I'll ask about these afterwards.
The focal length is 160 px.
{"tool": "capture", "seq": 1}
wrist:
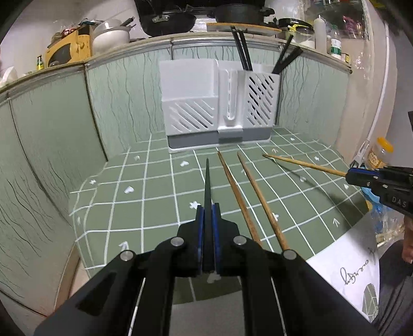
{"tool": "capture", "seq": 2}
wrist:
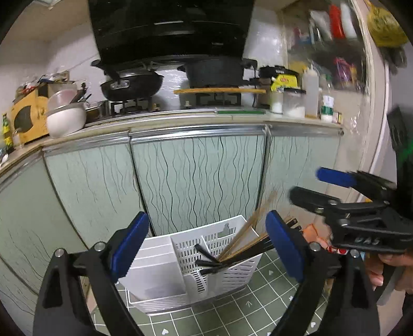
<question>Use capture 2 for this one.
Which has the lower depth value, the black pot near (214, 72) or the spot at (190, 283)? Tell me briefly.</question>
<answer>The spot at (190, 283) is closest.</answer>
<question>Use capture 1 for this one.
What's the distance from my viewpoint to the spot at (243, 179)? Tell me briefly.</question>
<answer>That's 255 mm.</answer>
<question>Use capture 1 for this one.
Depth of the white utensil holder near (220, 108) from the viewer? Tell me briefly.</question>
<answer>Looks like 298 mm.</answer>
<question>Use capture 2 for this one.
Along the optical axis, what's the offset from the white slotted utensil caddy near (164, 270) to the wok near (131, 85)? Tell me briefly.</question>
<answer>358 mm farther.</answer>
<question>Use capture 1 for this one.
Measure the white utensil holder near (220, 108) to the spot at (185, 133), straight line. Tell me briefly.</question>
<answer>My estimate is 82 mm.</answer>
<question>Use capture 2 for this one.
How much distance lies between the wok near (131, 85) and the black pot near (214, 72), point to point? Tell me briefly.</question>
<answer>Around 360 mm, point to point.</answer>
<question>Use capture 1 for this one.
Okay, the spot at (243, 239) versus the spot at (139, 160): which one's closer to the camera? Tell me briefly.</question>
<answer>Pretty sure it's the spot at (243, 239).</answer>
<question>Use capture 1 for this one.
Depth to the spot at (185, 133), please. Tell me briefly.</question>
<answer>About 306 mm.</answer>
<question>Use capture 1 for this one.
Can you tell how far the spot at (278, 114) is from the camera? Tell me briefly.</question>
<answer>Close to 647 mm.</answer>
